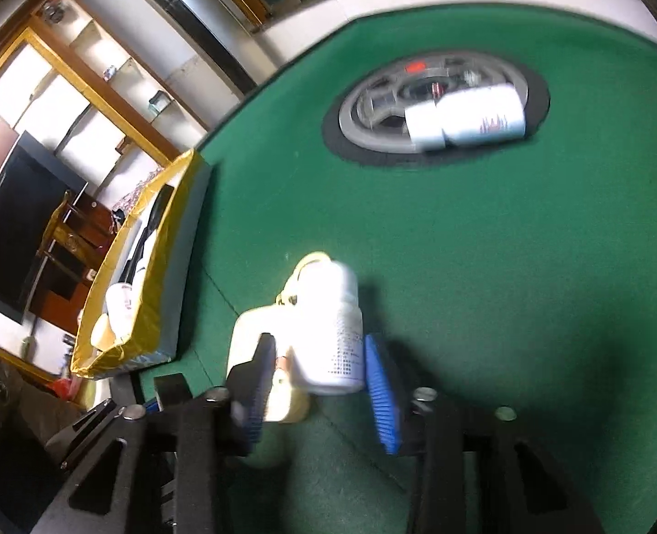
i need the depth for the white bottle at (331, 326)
around 11.3 cm
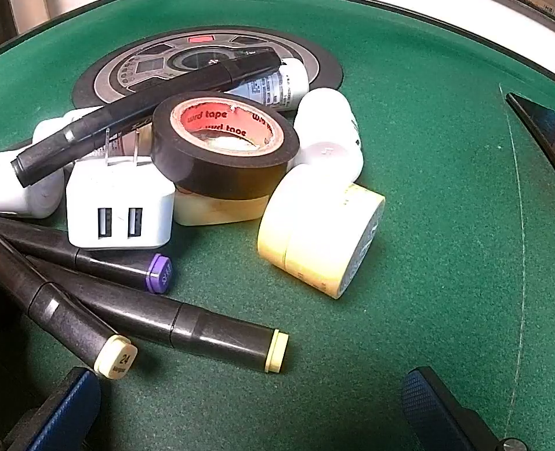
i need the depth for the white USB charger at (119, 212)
around 11.7 cm
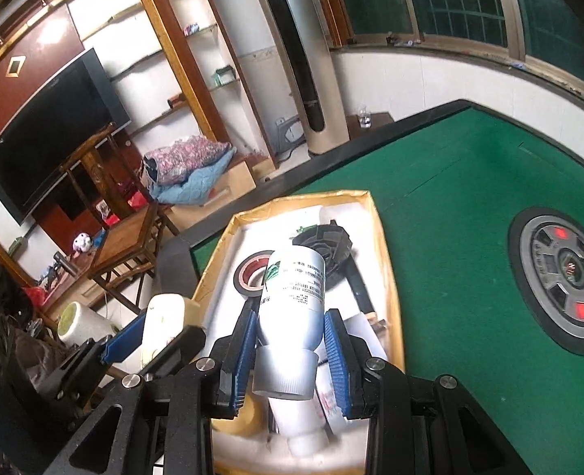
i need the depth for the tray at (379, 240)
around 20.9 cm
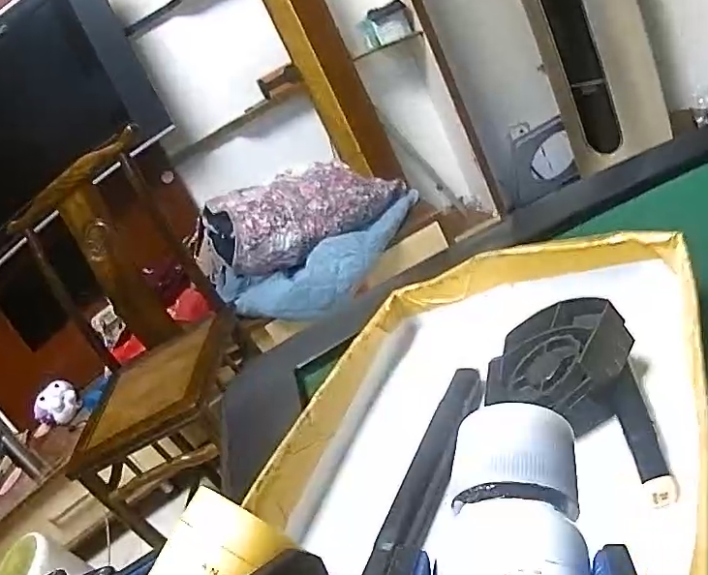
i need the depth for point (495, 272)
around 34.1 cm
